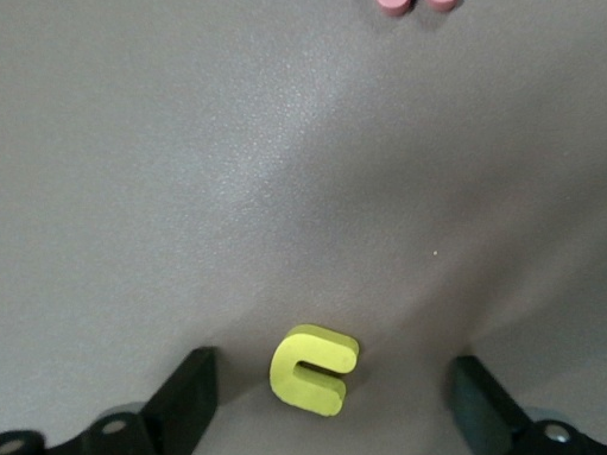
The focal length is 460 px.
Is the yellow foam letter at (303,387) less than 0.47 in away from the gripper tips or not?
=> No
